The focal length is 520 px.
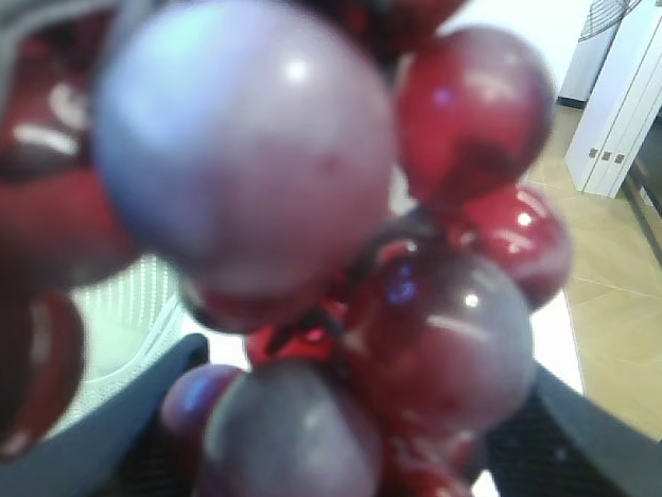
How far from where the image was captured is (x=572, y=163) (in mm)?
2384

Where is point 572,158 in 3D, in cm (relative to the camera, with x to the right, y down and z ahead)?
(110.6, -41.1, 239.1)

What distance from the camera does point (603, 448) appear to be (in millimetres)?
75

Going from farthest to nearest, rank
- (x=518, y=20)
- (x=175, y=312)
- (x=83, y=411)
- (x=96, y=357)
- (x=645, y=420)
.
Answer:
(x=645, y=420) > (x=518, y=20) > (x=96, y=357) > (x=175, y=312) > (x=83, y=411)

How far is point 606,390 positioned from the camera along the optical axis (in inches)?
53.51

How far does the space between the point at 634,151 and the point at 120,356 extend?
2228 mm

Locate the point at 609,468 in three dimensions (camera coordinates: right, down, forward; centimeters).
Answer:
(3.6, 2.9, 6.9)

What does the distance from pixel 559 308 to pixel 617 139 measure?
5.924 feet

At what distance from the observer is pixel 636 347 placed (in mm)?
1503

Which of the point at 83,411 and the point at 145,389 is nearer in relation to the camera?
the point at 145,389

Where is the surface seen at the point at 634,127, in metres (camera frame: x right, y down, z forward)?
(1.201, -0.477, 2.062)

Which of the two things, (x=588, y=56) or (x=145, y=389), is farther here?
(x=588, y=56)

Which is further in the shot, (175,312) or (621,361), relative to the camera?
(621,361)

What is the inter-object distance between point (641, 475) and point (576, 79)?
3.240 metres

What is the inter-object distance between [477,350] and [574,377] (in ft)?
1.697

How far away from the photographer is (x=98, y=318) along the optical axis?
48.8 cm

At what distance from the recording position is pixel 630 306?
5.423 ft

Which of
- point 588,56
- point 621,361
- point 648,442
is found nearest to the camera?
point 648,442

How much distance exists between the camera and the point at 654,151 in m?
2.453

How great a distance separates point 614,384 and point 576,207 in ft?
3.174

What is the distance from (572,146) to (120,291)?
239.0cm

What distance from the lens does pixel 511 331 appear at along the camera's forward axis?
7.0 cm

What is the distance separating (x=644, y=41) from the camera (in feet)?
6.226
